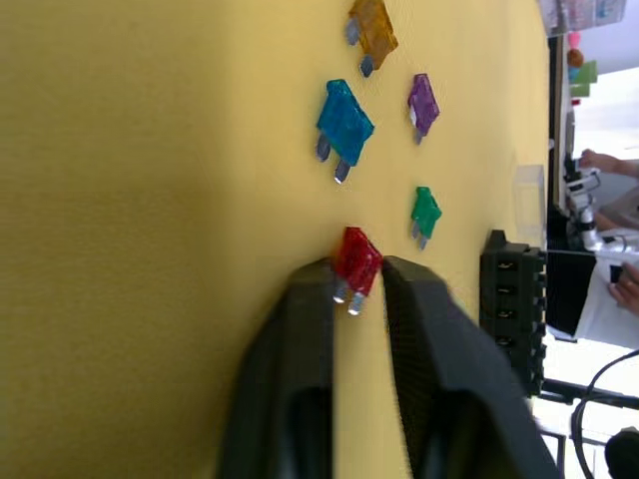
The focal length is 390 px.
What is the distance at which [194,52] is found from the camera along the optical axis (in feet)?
0.202

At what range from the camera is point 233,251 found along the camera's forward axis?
69 millimetres

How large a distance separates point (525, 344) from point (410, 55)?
0.180 m

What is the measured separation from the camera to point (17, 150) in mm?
41

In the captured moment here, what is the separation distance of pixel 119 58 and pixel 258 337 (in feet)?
0.164

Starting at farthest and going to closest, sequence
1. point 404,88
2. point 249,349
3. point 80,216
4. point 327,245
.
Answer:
point 404,88 → point 327,245 → point 249,349 → point 80,216

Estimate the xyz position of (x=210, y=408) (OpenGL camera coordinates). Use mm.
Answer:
(-18, -29, -65)

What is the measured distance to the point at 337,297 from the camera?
0.097 m

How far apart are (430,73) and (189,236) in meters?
0.129

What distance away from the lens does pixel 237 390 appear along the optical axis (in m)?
0.065

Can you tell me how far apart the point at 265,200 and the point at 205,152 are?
0.054 ft

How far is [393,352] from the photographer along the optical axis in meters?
0.091

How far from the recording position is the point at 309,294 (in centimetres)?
7.8

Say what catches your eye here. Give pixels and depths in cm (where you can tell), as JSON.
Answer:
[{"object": "pale clear cover", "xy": [529, 195]}, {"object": "red fuse", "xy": [354, 263], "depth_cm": 10.1}]

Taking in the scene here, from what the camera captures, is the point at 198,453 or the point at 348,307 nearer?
the point at 198,453

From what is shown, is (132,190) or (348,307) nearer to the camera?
(132,190)

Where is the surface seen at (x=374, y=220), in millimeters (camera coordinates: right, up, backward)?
(16, 5, -115)

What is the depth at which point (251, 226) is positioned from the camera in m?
0.073
